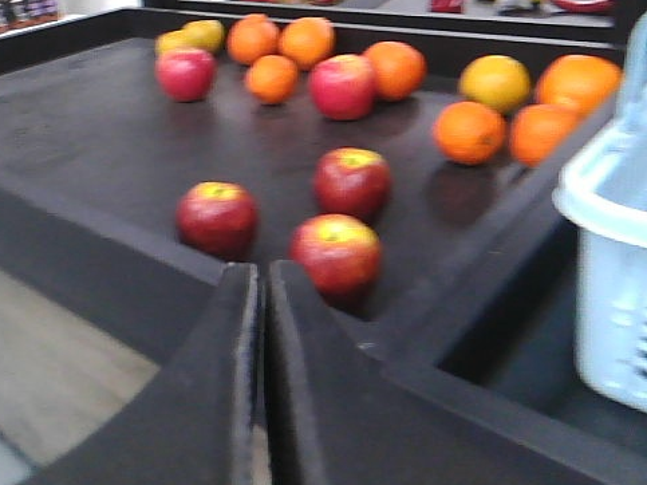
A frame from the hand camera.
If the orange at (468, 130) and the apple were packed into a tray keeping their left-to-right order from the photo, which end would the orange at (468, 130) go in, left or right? right
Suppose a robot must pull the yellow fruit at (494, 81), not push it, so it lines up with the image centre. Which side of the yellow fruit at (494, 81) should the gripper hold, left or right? left
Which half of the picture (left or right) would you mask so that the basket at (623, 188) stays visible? left
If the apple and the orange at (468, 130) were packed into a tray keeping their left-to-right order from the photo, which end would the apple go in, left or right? left
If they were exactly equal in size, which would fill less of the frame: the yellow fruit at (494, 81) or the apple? the yellow fruit
